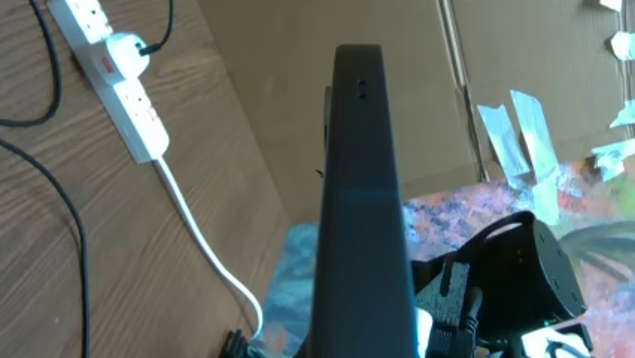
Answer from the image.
(1) Estimate how far from the lens the spot at [310, 211] is. Report lengths in mm. Reply in plain English.
Solution: Somewhere near 1094 mm.
(2) Please tell me the depth of the spot at [406, 29] as seen from the camera. Report lengths in mm. Reply in plain English.
Solution: It's 895 mm away.
(3) Could you estimate how far the spot at [596, 308] is from the camera? Report lengths in mm. Reply in plain English.
Solution: 1125 mm.
(4) Ranking the spot at [427, 145] and the spot at [517, 239] by distance from the camera, which comes out farther? Reply in plain English.
Solution: The spot at [427, 145] sits farther back.
(5) How far off is the spot at [528, 181] from whoever took this picture? Report lengths in mm. Reply in plain English.
Solution: Somewhere near 995 mm.
(6) How far is the spot at [573, 142] from me, looking through this camera? Report lengths in mm. Reply in plain English.
Solution: About 945 mm from the camera.
(7) Determine the distance from the spot at [427, 145] to the spot at [310, 211]. Report lengths in mm. Reply in plain English.
Solution: About 298 mm apart.
(8) Between the spot at [573, 142] and the spot at [406, 29], what's the distance? Report lengths in mm. Reply in plain English.
Solution: Around 416 mm, point to point.
